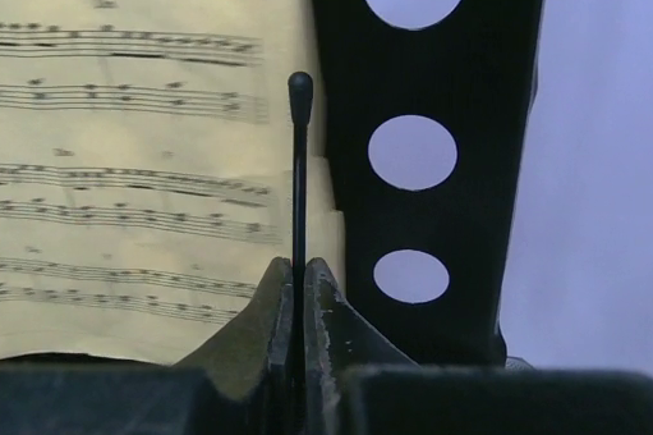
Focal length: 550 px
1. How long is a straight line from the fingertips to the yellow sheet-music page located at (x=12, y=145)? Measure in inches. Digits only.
3.9
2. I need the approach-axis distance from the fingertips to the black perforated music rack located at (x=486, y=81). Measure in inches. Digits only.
0.7
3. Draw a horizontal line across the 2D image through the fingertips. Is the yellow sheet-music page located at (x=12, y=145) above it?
yes
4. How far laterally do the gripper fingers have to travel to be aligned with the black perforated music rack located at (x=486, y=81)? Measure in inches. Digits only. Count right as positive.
+1.6
